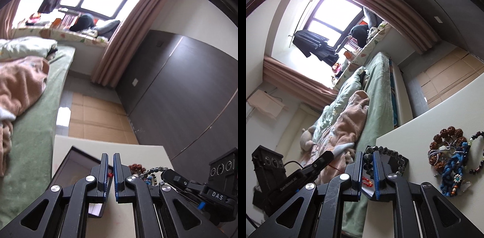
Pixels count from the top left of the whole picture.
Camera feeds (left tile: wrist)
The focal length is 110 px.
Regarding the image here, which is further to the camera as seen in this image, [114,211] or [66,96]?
[66,96]

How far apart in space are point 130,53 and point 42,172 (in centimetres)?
160.3

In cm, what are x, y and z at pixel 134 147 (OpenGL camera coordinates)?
(5.4, -9.9, -38.3)

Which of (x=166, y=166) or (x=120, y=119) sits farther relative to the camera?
(x=120, y=119)

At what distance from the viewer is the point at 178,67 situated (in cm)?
82.8

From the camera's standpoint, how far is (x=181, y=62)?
0.809 meters

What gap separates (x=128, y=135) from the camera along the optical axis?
1.128 m

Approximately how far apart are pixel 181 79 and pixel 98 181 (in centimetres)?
98.0

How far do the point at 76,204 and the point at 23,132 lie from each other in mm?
273

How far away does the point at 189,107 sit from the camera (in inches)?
28.10

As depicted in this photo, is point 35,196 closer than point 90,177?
No

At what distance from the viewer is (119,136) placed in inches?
41.78

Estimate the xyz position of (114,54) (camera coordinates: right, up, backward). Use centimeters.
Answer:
(-4.5, 85.2, -130.6)

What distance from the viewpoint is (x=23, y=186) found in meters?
0.131

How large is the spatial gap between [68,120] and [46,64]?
0.561 m

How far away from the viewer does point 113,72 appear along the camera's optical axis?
152.2 cm

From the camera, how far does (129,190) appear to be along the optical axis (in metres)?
0.069

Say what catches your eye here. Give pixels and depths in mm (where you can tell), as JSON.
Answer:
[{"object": "bed", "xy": [35, 119], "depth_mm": 260}, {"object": "open black box", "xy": [72, 161], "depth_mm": 236}, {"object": "red cord bracelet", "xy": [110, 175]}]
